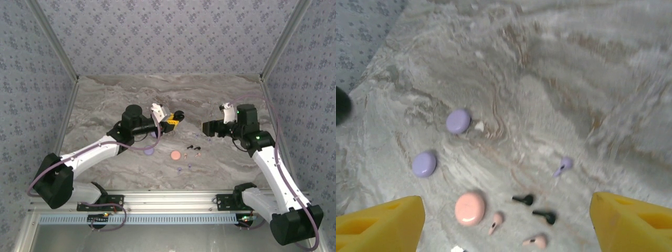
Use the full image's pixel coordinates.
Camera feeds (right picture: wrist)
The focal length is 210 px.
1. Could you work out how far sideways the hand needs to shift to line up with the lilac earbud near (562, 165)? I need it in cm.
8 right
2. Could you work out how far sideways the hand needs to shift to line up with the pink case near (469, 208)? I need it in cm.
5 left
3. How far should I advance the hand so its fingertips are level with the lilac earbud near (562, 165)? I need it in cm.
16
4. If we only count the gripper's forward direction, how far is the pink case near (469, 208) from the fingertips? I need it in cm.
16
